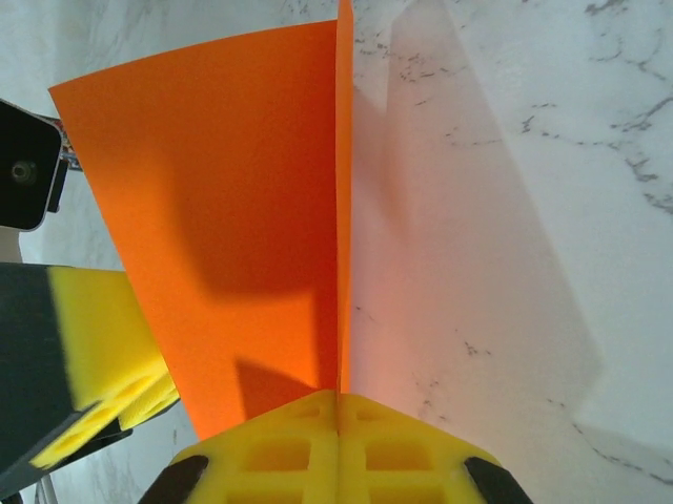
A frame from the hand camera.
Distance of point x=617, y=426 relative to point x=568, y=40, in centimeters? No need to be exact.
~8 centimeters
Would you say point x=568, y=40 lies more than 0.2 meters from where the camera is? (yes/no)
no
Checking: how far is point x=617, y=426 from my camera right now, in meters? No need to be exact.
~0.07 meters
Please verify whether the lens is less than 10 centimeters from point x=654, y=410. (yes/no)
yes
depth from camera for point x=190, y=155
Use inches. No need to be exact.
~4 inches
